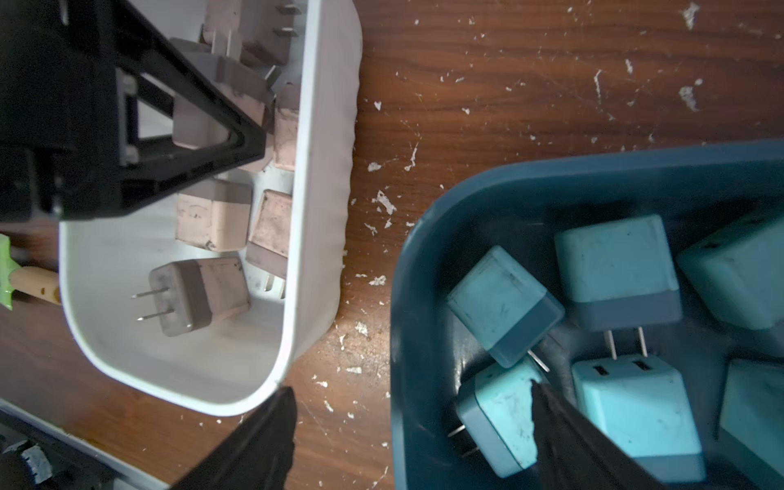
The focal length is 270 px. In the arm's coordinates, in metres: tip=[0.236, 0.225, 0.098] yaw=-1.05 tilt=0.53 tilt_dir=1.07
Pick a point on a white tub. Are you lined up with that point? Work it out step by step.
White tub: pixel (216, 370)
Going straight down, the gripper lands at: (441, 338)
Gap right in the picture ≈ -0.127 m
Gap up in the picture ≈ -0.019 m
Picture right, in the arm's axes = (cos(yaw), sin(yaw)) = (cos(-1.05), sin(-1.05)) = (0.498, -0.867)
Picture up, in the arm's axes = (-sin(yaw), cos(yaw)) = (0.867, 0.498)
Move = gap right × picture right + gap up × picture up = -0.127 × (0.498, -0.867) + (-0.019) × (0.867, 0.498) = (-0.080, 0.101) m
Goal = tip + move = (0.236, 0.225) + (-0.080, 0.101) = (0.156, 0.326) m
Distance to move = √((-0.080)² + 0.101²) = 0.129 m
Lined up (within 0.02 m)? 0.129 ≥ 0.02, so no
